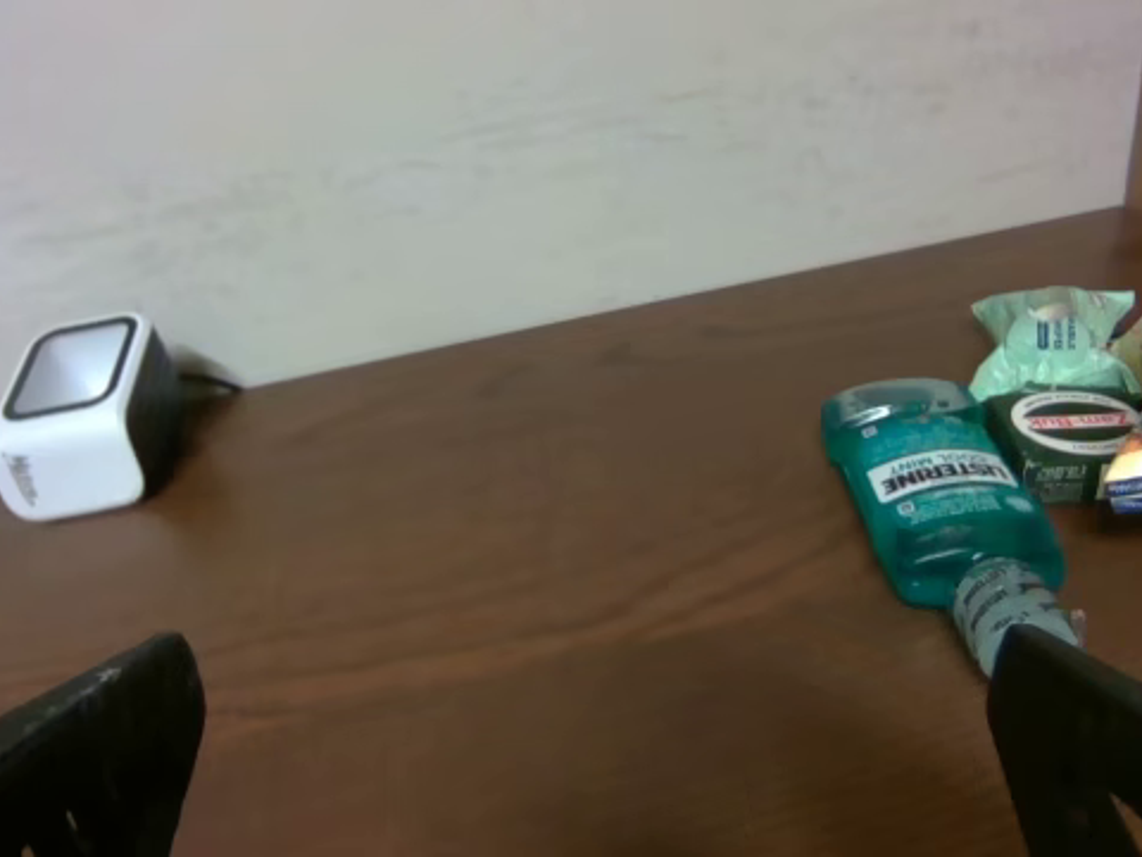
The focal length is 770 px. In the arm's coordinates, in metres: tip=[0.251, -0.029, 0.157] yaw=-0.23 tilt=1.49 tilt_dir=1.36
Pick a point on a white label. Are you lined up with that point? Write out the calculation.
White label: at (943, 467)
Going straight down, the gripper lands: below the picture
Gap right in the picture ≈ 0.132 m
Gap up in the picture ≈ 0.220 m
Picture right, in the arm's axes = (cos(yaw), sin(yaw)) = (cos(-0.23), sin(-0.23)) = (0.974, -0.228)
Picture up, in the arm's axes = (-sin(yaw), cos(yaw)) = (0.228, 0.974)
Move = gap right · picture right + gap up · picture up = 0.132 · (0.974, -0.228) + 0.220 · (0.228, 0.974) = (0.179, 0.184) m
Target = tip + move = (0.251, -0.029) + (0.179, 0.184) = (0.430, 0.155) m
Distance to move = √(0.179² + 0.184²) = 0.257 m
Lined up (within 0.02 m)? 0.257 ≥ 0.02, so no
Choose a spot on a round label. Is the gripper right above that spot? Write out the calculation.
Round label: at (1076, 420)
Going straight down, the gripper lands: below the picture
Gap right in the picture ≈ 0.211 m
Gap up in the picture ≈ 0.259 m
Picture right, in the arm's axes = (cos(yaw), sin(yaw)) = (cos(-0.23), sin(-0.23)) = (0.974, -0.228)
Picture up, in the arm's axes = (-sin(yaw), cos(yaw)) = (0.228, 0.974)
Move = gap right · picture right + gap up · picture up = 0.211 · (0.974, -0.228) + 0.259 · (0.228, 0.974) = (0.265, 0.204) m
Target = tip + move = (0.251, -0.029) + (0.265, 0.204) = (0.516, 0.175) m
Distance to move = √(0.265² + 0.204²) = 0.334 m
Lined up (within 0.02 m)? 0.334 ≥ 0.02, so no
